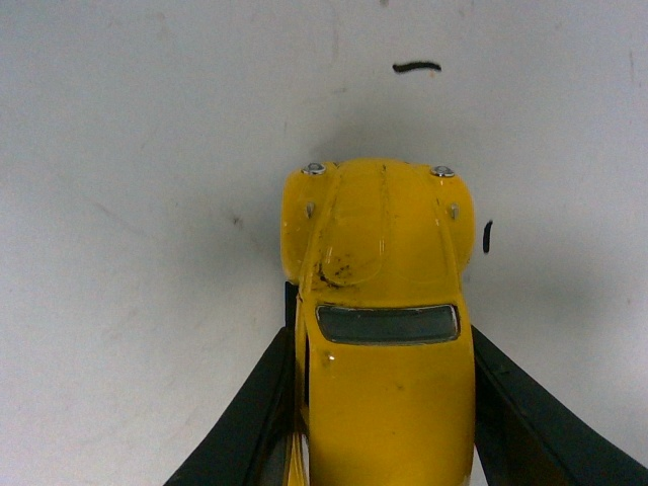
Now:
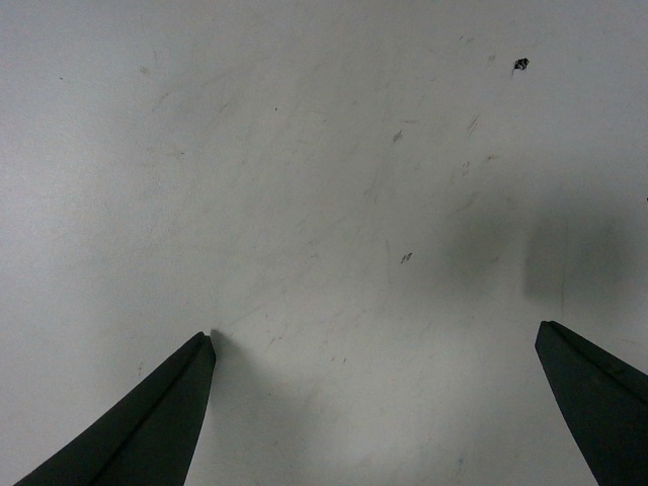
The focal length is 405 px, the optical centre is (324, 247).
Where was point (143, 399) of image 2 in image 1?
on the gripper
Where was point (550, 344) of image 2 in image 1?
on the gripper
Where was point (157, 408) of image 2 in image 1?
on the gripper
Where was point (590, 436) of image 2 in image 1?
on the gripper
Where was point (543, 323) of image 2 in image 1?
on the gripper
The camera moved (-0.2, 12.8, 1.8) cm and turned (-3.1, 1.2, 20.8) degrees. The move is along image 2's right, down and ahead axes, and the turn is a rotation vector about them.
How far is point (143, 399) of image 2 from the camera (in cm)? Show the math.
Same point in image 1: it moves with the camera, so can't triangulate
Estimated depth ~ 7.4 cm
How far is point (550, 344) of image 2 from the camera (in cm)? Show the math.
Same point in image 1: it moves with the camera, so can't triangulate
Estimated depth ~ 9.3 cm
